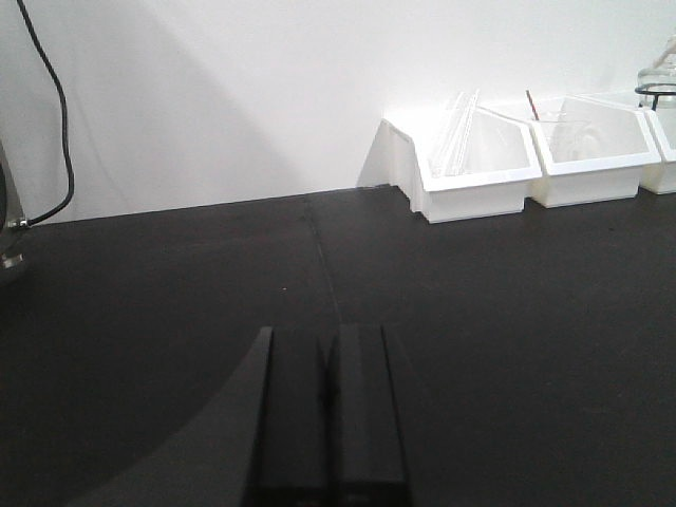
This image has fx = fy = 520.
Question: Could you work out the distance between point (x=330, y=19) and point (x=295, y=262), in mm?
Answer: Around 393 mm.

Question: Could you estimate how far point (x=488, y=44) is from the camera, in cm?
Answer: 82.6 cm.

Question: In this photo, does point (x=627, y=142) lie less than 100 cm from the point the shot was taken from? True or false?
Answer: True

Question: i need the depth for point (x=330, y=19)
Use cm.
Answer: That's 78.5 cm.

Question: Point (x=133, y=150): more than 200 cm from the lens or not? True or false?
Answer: False

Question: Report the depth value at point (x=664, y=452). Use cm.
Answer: Its depth is about 31.7 cm.

